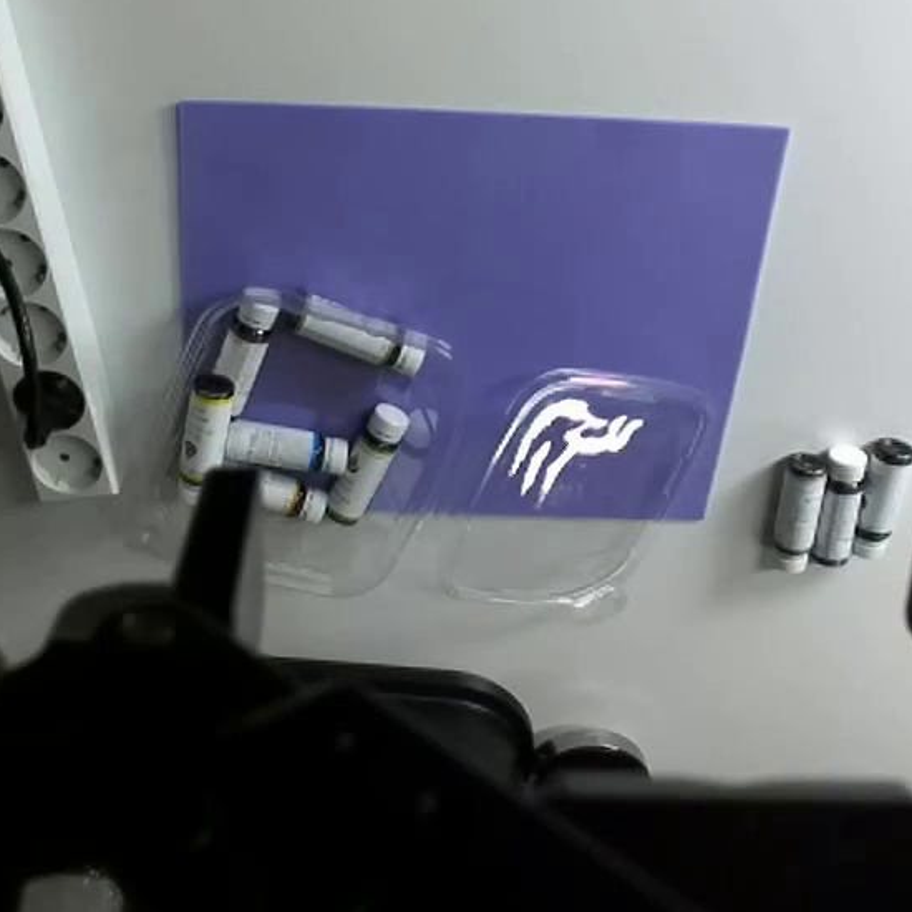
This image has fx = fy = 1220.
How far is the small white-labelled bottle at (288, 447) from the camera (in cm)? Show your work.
True span ~ 7.3 cm
Opposite edges: (226, 440), (349, 455)
Span in the image = sqrt((349 - 226)**2 + (455 - 440)**2) = 124 px
Depth = focal length * true span / span in the image = 1220 * 7.3 / 124 = 71.8 cm
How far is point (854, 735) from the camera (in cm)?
87.7
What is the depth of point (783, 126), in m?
0.649
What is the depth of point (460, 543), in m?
0.781
